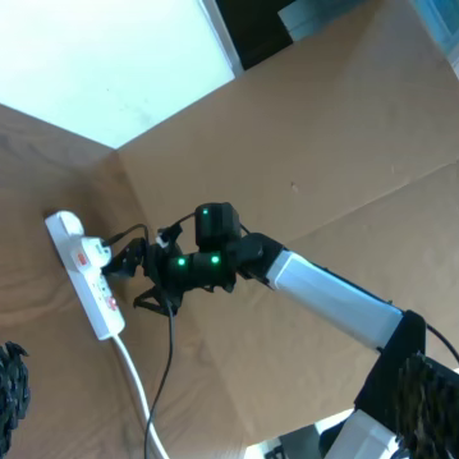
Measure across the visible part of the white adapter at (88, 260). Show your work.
Real span: about 20.5 cm
Endpoints: (65, 211), (121, 330)
Apparent span = sqrt((121 - 65)^2 + (330 - 211)^2) = 132 px
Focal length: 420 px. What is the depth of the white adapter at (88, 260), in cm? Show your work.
Depth = focal length * real span / apparent span = 420 * 20.5 / 132 = 65.2 cm
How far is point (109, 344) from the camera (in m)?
0.65
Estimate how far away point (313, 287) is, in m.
0.54
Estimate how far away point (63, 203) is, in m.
0.72
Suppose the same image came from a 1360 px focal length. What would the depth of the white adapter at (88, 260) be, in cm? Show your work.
Depth = focal length * real span / apparent span = 1360 * 20.5 / 132 = 211.2 cm
